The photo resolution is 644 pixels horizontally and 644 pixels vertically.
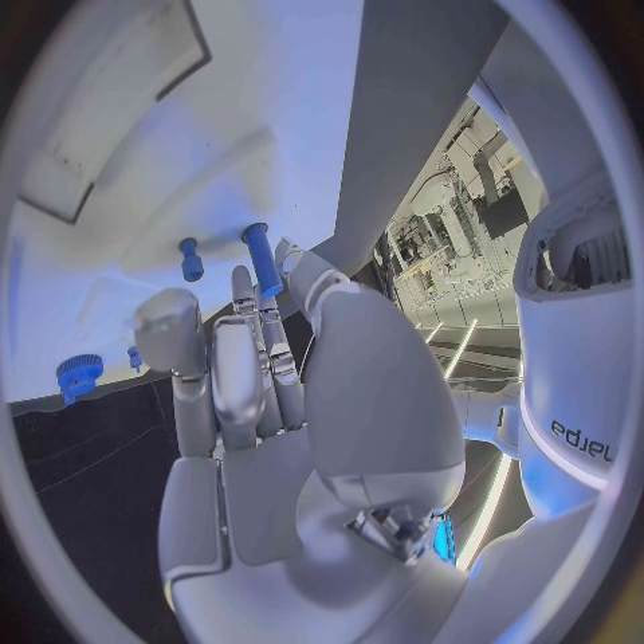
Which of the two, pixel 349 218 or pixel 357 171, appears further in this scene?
pixel 349 218

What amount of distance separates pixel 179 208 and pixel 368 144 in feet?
0.45

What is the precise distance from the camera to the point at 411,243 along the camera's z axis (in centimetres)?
311.9

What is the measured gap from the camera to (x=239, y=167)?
78 millimetres

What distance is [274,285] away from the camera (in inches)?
4.90

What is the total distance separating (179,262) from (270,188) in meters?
0.08

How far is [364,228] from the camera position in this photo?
0.28 m

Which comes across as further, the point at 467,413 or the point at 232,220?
the point at 467,413

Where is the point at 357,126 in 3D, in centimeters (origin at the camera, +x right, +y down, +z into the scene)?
(2.8, -10.5, 9.3)

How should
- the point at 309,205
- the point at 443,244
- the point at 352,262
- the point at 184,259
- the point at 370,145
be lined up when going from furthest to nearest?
the point at 443,244 → the point at 352,262 → the point at 309,205 → the point at 370,145 → the point at 184,259

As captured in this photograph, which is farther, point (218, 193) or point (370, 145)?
point (370, 145)

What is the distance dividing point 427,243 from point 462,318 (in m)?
1.54

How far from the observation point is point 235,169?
0.08 m

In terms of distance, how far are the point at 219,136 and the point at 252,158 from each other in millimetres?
24

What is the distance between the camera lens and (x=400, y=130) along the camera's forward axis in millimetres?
110

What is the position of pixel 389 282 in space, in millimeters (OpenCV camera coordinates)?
(277, -116, 640)

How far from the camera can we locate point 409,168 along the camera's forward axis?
6.78 inches

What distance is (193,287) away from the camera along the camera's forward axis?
0.14 metres

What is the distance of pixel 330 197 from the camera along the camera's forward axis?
156mm

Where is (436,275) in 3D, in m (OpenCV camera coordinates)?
(2.213, -0.665, 2.842)

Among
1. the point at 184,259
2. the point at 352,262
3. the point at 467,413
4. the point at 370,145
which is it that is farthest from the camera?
the point at 352,262

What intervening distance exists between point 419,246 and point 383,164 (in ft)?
11.94

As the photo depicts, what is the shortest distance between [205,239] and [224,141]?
0.06 meters
